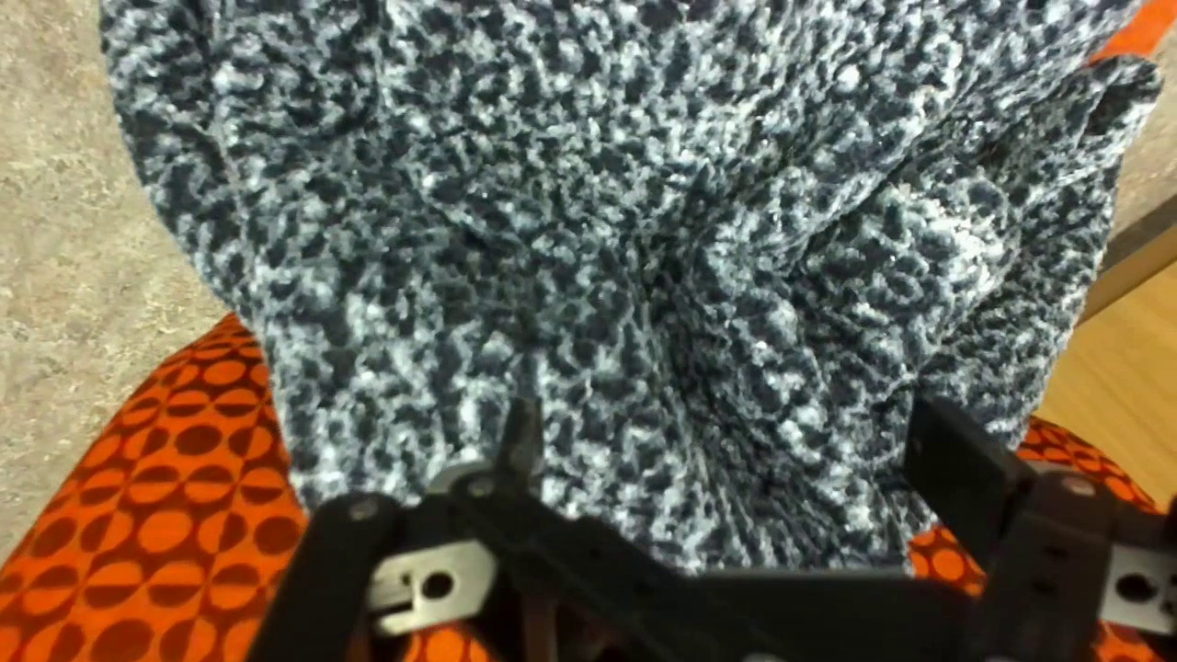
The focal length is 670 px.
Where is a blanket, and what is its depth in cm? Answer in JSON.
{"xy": [571, 183], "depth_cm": 25.1}
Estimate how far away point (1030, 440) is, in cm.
32.5
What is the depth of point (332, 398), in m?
0.188
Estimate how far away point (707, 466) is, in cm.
21.1
